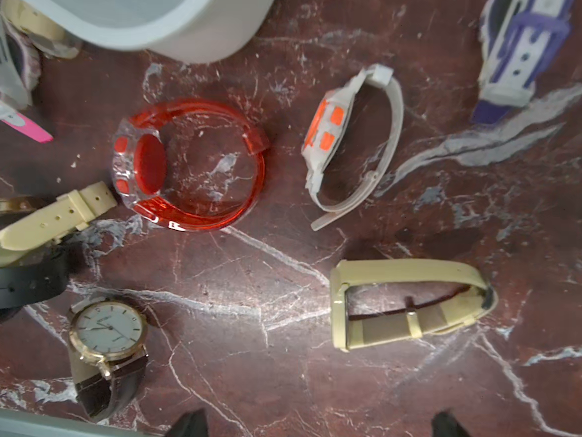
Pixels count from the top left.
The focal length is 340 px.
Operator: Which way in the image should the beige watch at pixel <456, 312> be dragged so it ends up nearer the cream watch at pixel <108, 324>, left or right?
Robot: left
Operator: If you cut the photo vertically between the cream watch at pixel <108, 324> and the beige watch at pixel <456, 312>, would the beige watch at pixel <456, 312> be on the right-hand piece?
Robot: yes
